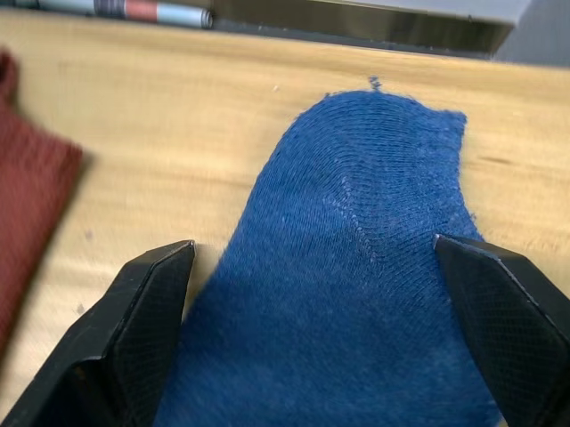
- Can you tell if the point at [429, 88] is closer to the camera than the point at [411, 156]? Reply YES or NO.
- NO
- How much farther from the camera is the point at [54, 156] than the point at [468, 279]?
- 1.5 inches
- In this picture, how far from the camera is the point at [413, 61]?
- 5.8 inches
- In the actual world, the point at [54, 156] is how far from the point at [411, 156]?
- 4.9 inches
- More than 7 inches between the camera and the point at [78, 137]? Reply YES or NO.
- NO
